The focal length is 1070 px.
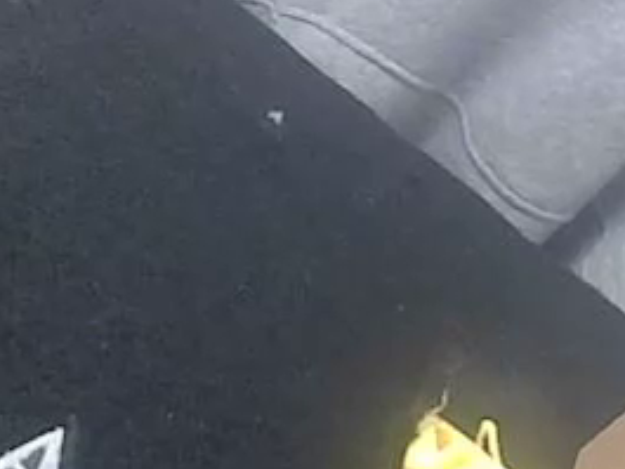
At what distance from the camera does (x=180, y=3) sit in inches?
16.81

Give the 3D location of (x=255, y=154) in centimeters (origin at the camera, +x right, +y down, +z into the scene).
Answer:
(-2.0, -2.8, 38.0)

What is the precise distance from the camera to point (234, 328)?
309 mm

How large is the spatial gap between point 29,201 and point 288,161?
0.386ft

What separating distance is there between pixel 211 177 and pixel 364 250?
0.061m

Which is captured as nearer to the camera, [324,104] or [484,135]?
[324,104]

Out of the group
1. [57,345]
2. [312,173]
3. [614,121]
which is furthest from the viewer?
[614,121]

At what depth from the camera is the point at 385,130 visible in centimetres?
44.9

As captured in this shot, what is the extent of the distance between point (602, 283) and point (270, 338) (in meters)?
0.363

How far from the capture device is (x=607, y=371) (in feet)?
1.352

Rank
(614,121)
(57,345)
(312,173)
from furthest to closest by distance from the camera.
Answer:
(614,121)
(312,173)
(57,345)

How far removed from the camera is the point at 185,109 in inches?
14.76

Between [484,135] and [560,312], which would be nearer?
[560,312]

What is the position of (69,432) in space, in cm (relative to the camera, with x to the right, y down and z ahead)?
(-5.8, 4.8, 25.1)

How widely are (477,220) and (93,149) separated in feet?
0.564

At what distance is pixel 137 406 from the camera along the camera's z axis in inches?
10.55

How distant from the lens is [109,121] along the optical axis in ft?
1.133

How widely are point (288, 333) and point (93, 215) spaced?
6.8 centimetres

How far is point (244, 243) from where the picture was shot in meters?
0.341

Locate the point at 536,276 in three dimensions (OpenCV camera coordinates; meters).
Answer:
(0.087, 0.017, 0.432)

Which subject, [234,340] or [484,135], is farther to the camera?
[484,135]

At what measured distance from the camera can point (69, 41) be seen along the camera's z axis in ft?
1.203

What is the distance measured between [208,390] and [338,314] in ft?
0.225
